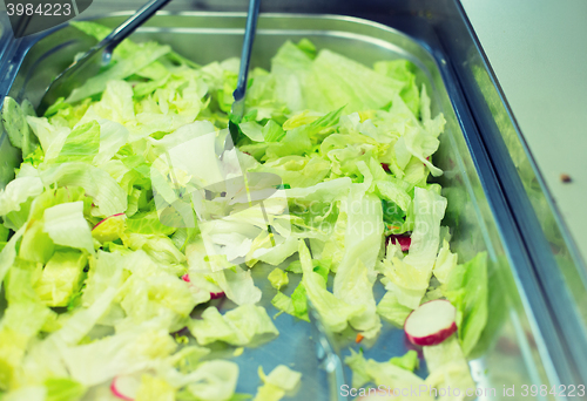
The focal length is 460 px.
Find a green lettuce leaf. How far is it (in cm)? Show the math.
Location: (470, 299)
Edges: (467, 354), (471, 259)
Size in the image = √((471 − 467)² + (354 − 259)²) = 95 px
Physical size ≈ 5.2 cm
Depth = focal length × physical size / size in the image = 460 × 5.2 / 95 = 25.2 cm
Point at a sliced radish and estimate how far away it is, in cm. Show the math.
Location: (431, 323)
Edges: (407, 337), (456, 310)
Size in the image = √((456 − 407)² + (337 − 310)²) = 56 px
Physical size ≈ 3.0 cm
Depth = focal length × physical size / size in the image = 460 × 3.0 / 56 = 24.6 cm
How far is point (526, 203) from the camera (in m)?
0.25
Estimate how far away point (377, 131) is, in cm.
32.6
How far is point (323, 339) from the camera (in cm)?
25.2
